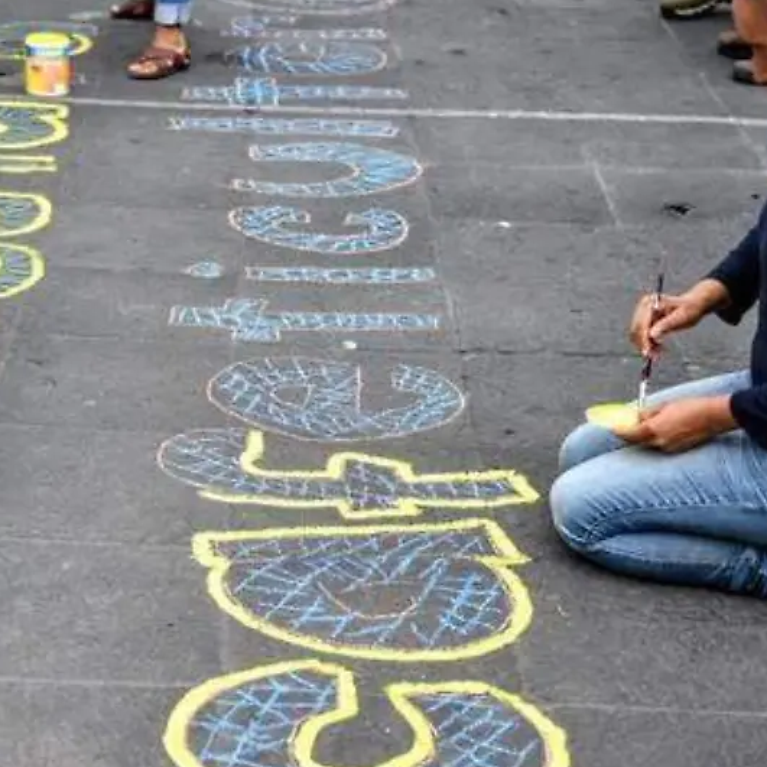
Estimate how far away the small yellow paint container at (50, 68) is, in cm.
695.3
